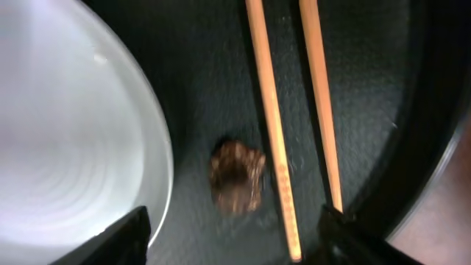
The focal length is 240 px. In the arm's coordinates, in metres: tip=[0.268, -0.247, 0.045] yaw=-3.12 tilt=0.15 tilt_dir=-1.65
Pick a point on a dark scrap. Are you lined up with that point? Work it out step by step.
Dark scrap: pixel (237, 178)
Spot straight below the gripper: (233, 168)
Offset right in the image ≈ 0.002 m
Offset up in the image ≈ -0.007 m
Image right, in the arm's axes = (cos(yaw), sin(yaw)) = (cos(-3.12), sin(-3.12)) = (-1.000, -0.022)
Image up, in the arm's axes = (-sin(yaw), cos(yaw)) = (0.022, -1.000)
Move = offset right × image right + offset up × image up = 0.002 × (-1.000, -0.022) + (-0.007) × (0.022, -1.000) = (-0.002, 0.007) m
New position = tip + move = (0.268, -0.247) + (-0.002, 0.007) = (0.266, -0.240) m
Distance to move = √((-0.002)² + 0.007²) = 0.007 m
Lined up (within 0.02 m)? 0.007 < 0.02, so yes
